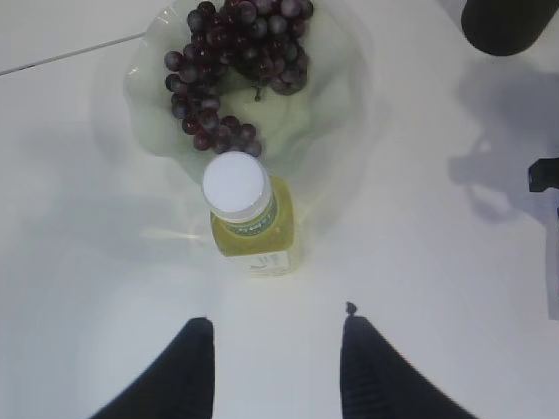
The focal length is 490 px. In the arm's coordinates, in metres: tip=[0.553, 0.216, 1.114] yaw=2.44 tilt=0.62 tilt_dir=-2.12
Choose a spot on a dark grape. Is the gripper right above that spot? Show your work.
Dark grape: at (197, 22)
Going straight down, the gripper lands at: (310, 350)
Offset right in the picture ~ -0.102 m
Offset up in the picture ~ 0.302 m
Picture right, in the arm's axes = (cos(yaw), sin(yaw)) = (cos(2.44), sin(2.44)) = (-0.764, 0.645)
Picture up, in the arm's axes = (-sin(yaw), cos(yaw)) = (-0.645, -0.764)
Move = offset right * picture right + offset up * picture up = -0.102 * (-0.764, 0.645) + 0.302 * (-0.645, -0.764) = (-0.117, -0.297) m
Goal = tip + move = (0.553, 0.216) + (-0.117, -0.297) = (0.436, -0.081) m
Length of the move = sqrt((-0.117)**2 + (-0.297)**2) = 0.319 m
Lined up (within 0.02 m)? 0.319 >= 0.02, so no
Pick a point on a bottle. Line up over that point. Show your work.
Bottle: at (250, 202)
Going straight down, the gripper lands at: (310, 350)
Offset right in the picture ~ -0.029 m
Offset up in the picture ~ 0.083 m
Picture right, in the arm's axes = (cos(yaw), sin(yaw)) = (cos(2.44), sin(2.44)) = (-0.764, 0.645)
Picture up, in the arm's axes = (-sin(yaw), cos(yaw)) = (-0.645, -0.764)
Move = offset right * picture right + offset up * picture up = -0.029 * (-0.764, 0.645) + 0.083 * (-0.645, -0.764) = (-0.031, -0.082) m
Goal = tip + move = (0.553, 0.216) + (-0.031, -0.082) = (0.522, 0.134) m
Length of the move = sqrt((-0.031)**2 + (-0.082)**2) = 0.088 m
Lined up before moving (within 0.02 m)? 0.088 >= 0.02, so no
